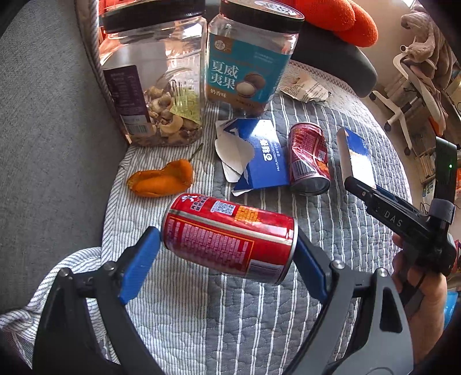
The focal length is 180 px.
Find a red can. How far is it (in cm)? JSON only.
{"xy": [230, 236], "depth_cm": 10.0}
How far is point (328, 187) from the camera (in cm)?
18.5
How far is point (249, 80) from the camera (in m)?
0.177
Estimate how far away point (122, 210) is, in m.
0.167
